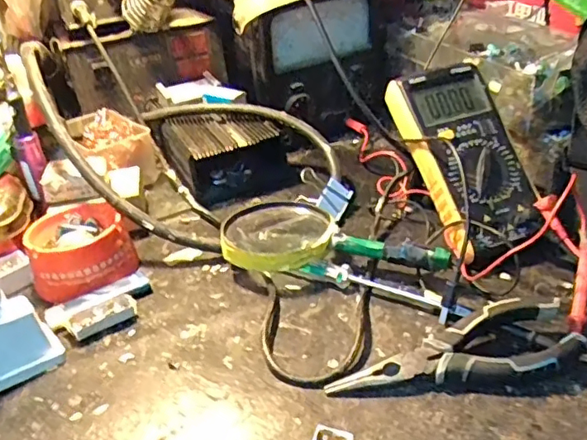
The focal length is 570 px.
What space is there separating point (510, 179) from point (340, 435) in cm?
26.7

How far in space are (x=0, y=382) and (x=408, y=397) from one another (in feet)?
0.88

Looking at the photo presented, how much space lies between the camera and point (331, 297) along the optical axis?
43.9cm

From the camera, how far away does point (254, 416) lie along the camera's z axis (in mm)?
341

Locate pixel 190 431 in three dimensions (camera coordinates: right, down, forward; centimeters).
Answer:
(-6.1, 12.5, 33.5)

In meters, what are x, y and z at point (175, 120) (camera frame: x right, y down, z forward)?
(-0.129, -0.109, 0.623)

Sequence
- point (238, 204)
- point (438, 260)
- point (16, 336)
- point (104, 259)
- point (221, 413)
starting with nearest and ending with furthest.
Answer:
1. point (221, 413)
2. point (16, 336)
3. point (438, 260)
4. point (104, 259)
5. point (238, 204)

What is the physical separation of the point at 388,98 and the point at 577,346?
0.25 m

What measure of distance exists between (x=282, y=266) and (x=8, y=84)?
0.980 feet

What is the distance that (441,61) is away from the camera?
24.44 inches

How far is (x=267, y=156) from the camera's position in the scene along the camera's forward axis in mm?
646

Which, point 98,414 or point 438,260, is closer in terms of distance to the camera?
point 98,414

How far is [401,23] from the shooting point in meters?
0.73

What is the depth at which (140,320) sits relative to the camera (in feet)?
1.43

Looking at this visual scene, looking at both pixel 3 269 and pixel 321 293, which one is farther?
pixel 3 269

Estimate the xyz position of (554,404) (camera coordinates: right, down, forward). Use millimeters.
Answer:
(154, 109, 335)

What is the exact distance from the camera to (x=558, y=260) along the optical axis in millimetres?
451

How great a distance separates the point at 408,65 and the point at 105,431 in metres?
0.53

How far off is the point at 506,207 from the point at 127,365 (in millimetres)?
312

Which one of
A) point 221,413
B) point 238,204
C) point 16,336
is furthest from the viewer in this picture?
point 238,204

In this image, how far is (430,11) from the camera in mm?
731

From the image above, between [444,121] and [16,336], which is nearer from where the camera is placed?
[16,336]

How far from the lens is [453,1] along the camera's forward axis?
2.365 ft
